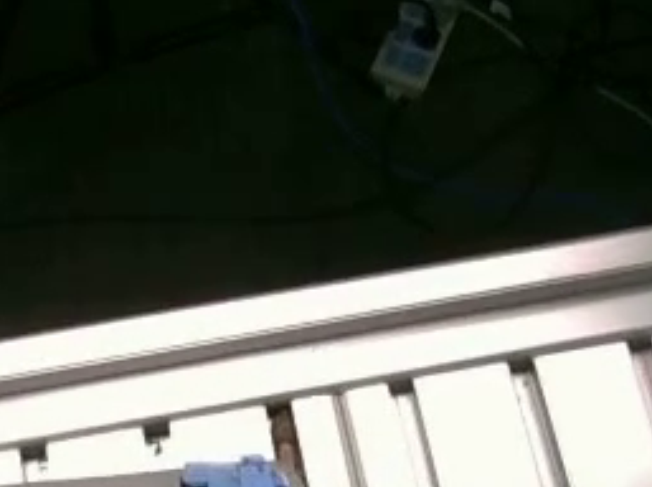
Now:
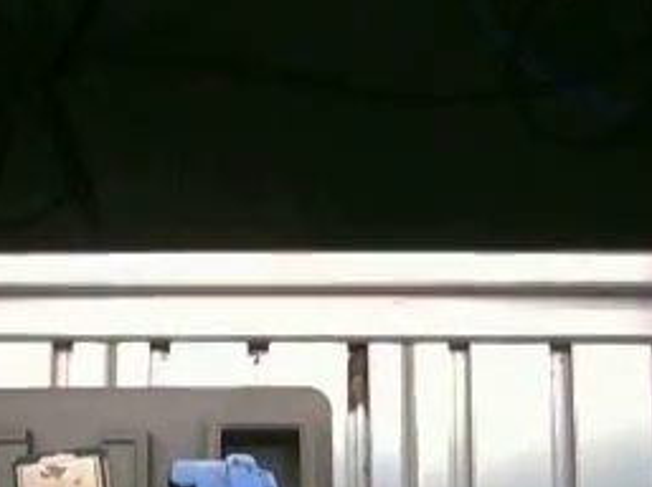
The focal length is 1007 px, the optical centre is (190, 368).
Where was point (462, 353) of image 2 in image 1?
[406, 393]
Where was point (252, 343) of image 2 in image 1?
[148, 428]
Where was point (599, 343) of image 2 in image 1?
[565, 351]
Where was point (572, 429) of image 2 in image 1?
[556, 457]
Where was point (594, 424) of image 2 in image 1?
[581, 449]
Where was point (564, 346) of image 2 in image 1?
[525, 363]
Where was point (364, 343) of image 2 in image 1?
[285, 402]
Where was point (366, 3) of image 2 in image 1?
[230, 137]
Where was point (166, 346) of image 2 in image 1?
[43, 451]
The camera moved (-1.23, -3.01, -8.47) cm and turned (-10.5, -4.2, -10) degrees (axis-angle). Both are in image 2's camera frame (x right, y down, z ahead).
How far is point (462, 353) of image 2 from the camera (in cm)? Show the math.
Match in image 1: (406, 393)
Lens distortion: small
Without the rotation = (406, 393) rotated by (10.5, 4.2, 10) degrees = (495, 252)
Parallax in y = 252 - 353 = -101 px
Pixels from centre = 252 - 368 = -116 px
Depth = (focal length * move down - pixels from centre * move ahead) / parallax = (1007 * (-3.01) - (-116) * (-8.47)) / (-101) = (-3031.07 - 982.52) / (-101) = -4013.59 / (-101) = 39.7 cm
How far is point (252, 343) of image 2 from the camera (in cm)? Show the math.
Match in image 1: (148, 428)
Lens distortion: small
Without the rotation = (148, 428) rotated by (10.5, 4.2, 10) degrees = (228, 242)
Parallax in y = 242 - 343 = -101 px
Pixels from centre = 242 - 368 = -126 px
Depth = (focal length * move down - pixels from centre * move ahead) / parallax = (1007 * (-3.01) - (-126) * (-8.47)) / (-101) = (-3031.07 - 1067.22) / (-101) = -4098.29 / (-101) = 40.6 cm
